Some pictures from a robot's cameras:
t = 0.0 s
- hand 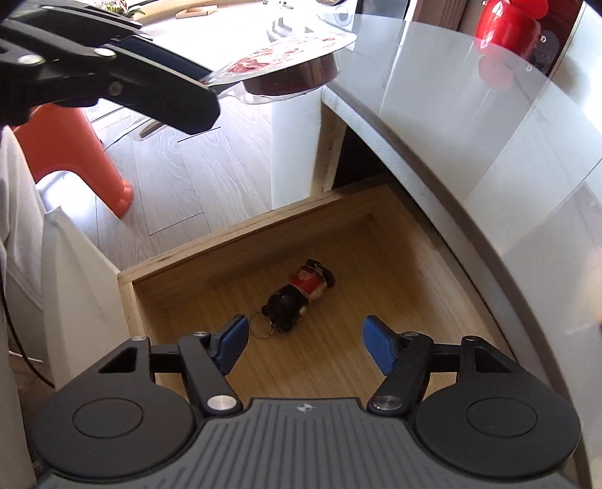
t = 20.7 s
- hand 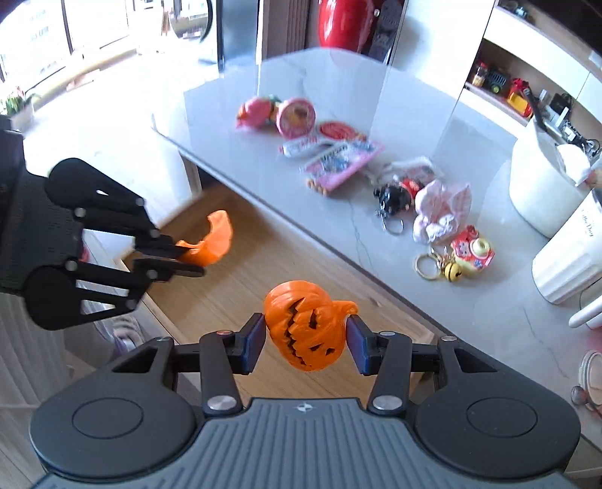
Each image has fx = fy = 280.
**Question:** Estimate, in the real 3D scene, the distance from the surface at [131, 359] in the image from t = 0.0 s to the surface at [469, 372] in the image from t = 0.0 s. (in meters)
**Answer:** around 0.101 m

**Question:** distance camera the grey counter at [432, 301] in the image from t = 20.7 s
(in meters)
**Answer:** around 0.260 m

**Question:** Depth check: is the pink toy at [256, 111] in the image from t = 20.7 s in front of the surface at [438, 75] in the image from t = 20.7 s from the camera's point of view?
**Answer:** yes

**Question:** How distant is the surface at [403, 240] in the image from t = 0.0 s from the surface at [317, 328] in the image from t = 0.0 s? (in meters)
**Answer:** around 0.110 m

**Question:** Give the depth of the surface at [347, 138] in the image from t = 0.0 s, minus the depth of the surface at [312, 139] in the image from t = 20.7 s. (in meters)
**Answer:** -0.169 m

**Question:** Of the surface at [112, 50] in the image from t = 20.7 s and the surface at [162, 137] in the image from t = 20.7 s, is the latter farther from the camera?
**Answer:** no

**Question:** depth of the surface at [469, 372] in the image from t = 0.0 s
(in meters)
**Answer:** around 0.063 m

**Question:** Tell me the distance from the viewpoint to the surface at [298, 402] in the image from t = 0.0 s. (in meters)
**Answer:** around 0.057 m

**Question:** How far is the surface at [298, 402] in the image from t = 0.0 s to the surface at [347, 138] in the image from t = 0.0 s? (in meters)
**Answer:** around 0.180 m

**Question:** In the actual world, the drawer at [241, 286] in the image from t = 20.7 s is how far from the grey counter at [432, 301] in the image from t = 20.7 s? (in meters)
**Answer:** around 0.284 m

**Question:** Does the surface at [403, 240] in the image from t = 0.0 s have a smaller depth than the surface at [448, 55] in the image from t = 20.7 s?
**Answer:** yes

